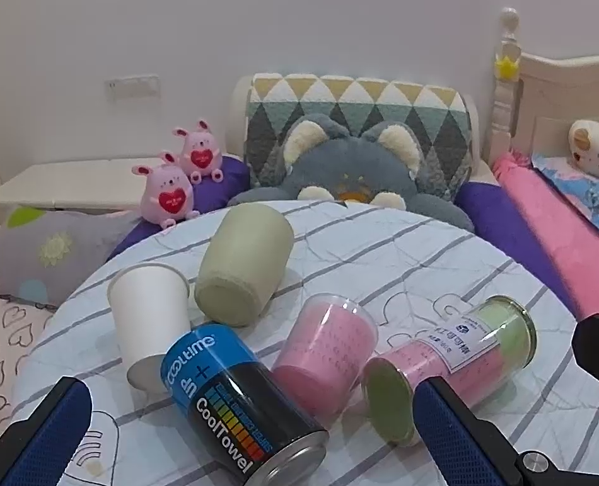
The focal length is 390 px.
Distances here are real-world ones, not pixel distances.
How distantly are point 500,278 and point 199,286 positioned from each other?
33.0 centimetres

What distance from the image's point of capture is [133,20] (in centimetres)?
112.7

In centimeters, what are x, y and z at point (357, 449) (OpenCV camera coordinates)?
(4.4, 14.0, 23.8)

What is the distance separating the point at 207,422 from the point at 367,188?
818mm

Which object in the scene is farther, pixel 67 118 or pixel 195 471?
pixel 67 118

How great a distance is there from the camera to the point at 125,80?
4.134 feet

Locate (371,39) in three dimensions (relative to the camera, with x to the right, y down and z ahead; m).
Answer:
(0.240, -0.637, 1.091)

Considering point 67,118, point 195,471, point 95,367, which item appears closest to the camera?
point 195,471

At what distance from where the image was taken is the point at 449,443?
3.33 inches

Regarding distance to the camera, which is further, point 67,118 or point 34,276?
point 67,118

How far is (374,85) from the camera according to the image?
109.6 centimetres

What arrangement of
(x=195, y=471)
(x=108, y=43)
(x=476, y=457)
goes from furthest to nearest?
(x=108, y=43) > (x=195, y=471) > (x=476, y=457)

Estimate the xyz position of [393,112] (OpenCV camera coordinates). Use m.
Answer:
(0.275, -0.373, 1.048)

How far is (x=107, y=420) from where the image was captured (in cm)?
24.0

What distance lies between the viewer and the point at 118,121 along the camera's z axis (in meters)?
1.354

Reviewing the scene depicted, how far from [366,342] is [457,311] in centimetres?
13.7

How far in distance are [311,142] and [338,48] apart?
388mm

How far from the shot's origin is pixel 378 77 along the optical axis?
1153 mm

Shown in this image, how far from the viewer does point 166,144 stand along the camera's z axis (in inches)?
54.63

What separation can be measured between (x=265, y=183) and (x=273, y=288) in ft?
2.591

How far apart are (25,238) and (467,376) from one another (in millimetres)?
1231

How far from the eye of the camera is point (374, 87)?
3.584 feet

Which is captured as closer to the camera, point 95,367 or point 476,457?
point 476,457
